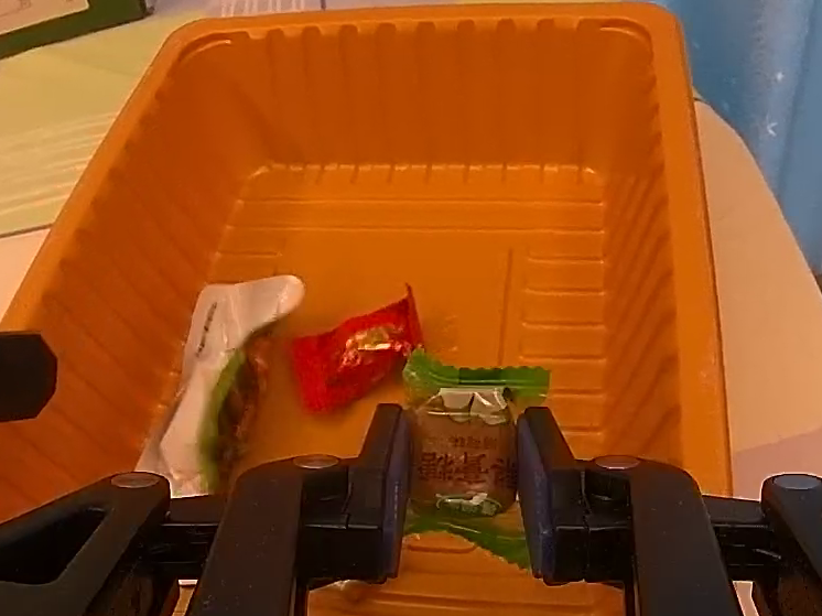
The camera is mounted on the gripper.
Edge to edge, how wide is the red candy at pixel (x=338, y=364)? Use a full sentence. To fit around the red candy at pixel (x=338, y=364), the fingers should spread 0.024 metres.
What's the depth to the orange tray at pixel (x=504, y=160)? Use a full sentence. From the viewpoint of this photo, the orange tray at pixel (x=504, y=160) is 0.354 metres away.
